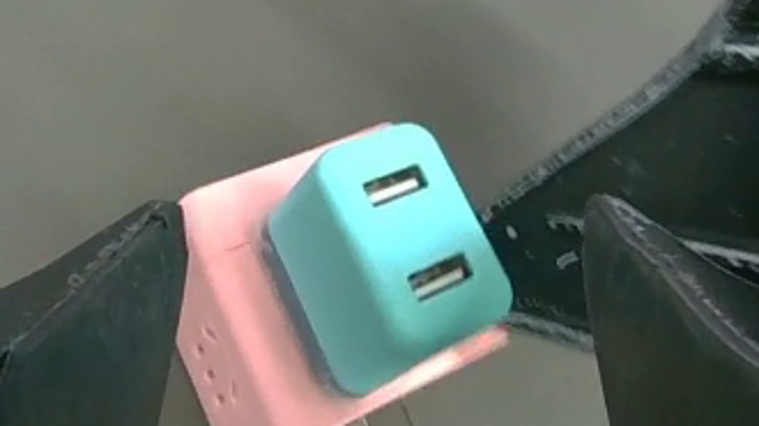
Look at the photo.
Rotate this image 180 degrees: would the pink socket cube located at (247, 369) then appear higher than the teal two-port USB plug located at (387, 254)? yes
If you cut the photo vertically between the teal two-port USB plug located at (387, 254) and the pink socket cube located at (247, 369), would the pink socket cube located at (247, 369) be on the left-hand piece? yes
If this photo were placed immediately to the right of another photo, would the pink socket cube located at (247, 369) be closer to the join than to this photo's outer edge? yes
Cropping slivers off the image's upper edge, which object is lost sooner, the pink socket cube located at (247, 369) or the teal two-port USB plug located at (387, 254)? the teal two-port USB plug
